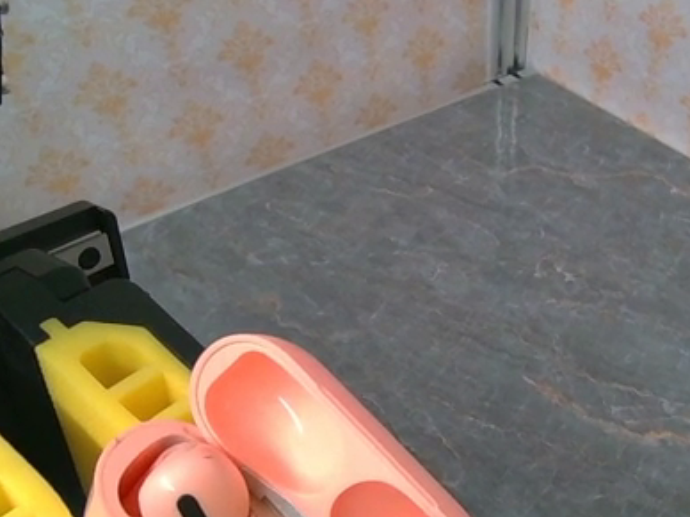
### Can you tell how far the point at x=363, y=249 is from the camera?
About 62.3 centimetres.

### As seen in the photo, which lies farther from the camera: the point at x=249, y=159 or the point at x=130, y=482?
The point at x=249, y=159.

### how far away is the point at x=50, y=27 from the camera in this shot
About 65.1 centimetres.

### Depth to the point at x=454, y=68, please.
About 88.5 centimetres.

